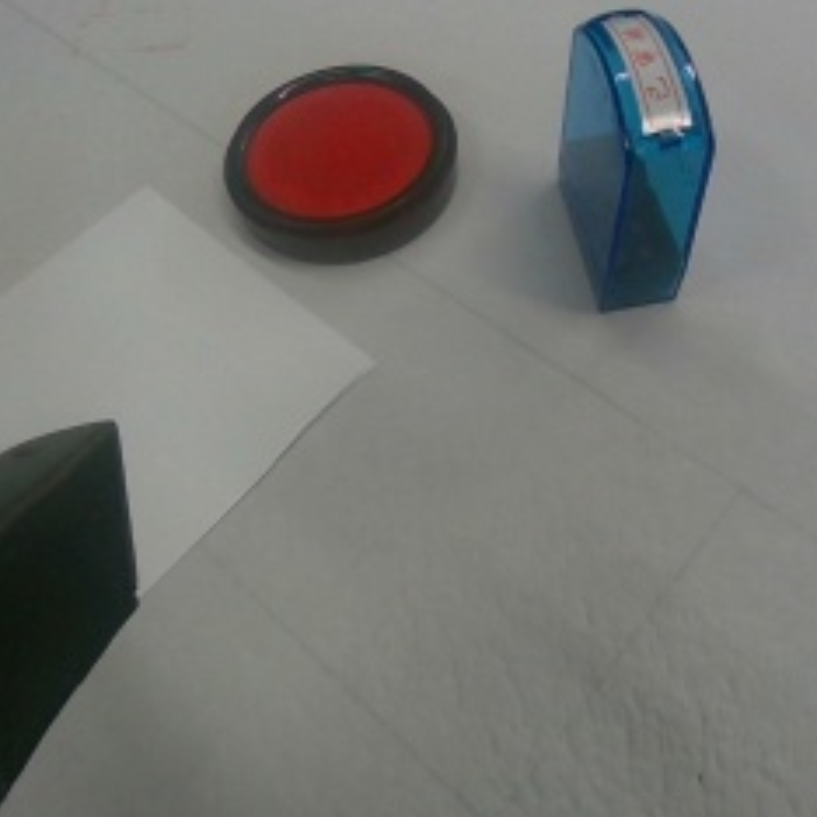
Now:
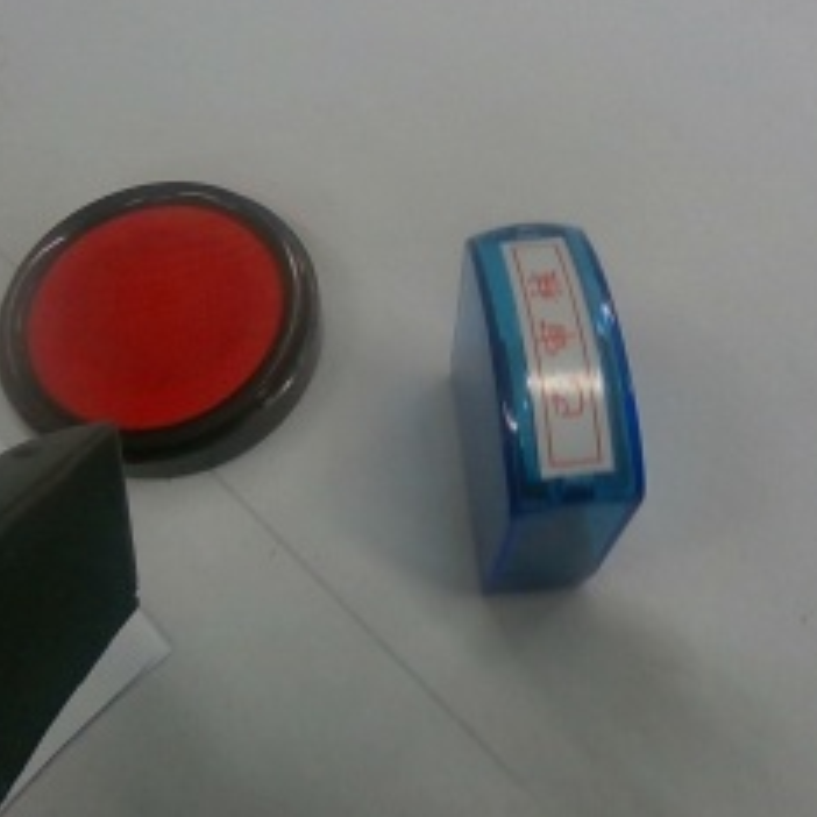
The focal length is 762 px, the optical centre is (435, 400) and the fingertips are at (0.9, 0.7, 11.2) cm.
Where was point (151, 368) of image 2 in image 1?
[342, 181]
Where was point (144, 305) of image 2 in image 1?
[329, 145]
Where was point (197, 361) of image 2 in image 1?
[374, 174]
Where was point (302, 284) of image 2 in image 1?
[441, 120]
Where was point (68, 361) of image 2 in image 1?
[280, 185]
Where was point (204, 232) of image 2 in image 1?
[364, 96]
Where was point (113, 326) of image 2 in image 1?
[309, 160]
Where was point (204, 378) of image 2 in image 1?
[382, 183]
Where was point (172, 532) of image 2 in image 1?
[368, 294]
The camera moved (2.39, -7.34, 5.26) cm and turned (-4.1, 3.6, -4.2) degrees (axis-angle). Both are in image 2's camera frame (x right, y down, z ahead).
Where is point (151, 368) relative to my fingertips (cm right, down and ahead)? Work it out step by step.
Same point in image 1: (342, 181)
Lens distortion: small
With the camera's turn undone = (342, 181) rotated by (4.1, -3.6, 4.2) degrees = (309, 110)
Shift in y = 110 − 368 = -258 px
Pixels from centre = 110 − 400 = -290 px
Depth = (focal length × move down − pixels from centre × move ahead) ÷ shift = (762 × (-7.34) − (-290) × 5.26) ÷ (-258) = (-5593.08 − (-1525.4)) ÷ (-258) = -4067.68 ÷ (-258) = 15.8 cm
Right of the camera = (x − centre x) × depth ÷ focal length = (151 − 435) × 15.8 ÷ 762 = -5.9 cm
Down from the camera = (y − centre y) × depth ÷ focal length = (368 − 400) × 15.8 ÷ 762 = -0.7 cm
From the fingertips = (right, down, depth) − fingertips = (-5.9, -0.7, 15.8) − (0.9, 0.7, 11.2) = (-6.8, -1.4, 4.6) cm
Is that point where the fingertips would close? no
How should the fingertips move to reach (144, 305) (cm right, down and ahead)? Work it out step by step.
Same point in image 1: (329, 145)
Lens distortion: small
With the camera's turn undone = (329, 145) rotated by (4.1, -3.6, 4.2) degrees = (298, 71)
Shift in y = 71 − 305 = -234 px
Pixels from centre = 71 − 400 = -329 px
Depth = (focal length × move down − pixels from centre × move ahead) ÷ shift = (762 × (-7.34) − (-329) × 5.26) ÷ (-234) = (-5593.08 − (-1730.54)) ÷ (-234) = -3862.54 ÷ (-234) = 16.5 cm
Right of the camera = (x − centre x) × depth ÷ focal length = (144 − 435) × 16.5 ÷ 762 = -6.3 cm
Down from the camera = (y − centre y) × depth ÷ focal length = (305 − 400) × 16.5 ÷ 762 = -2.1 cm
From the fingertips = (right, down, depth) − fingertips = (-6.3, -2.1, 16.5) − (0.9, 0.7, 11.2) = (-7.2, -2.8, 5.3) cm
Is that point where the fingertips would close? no
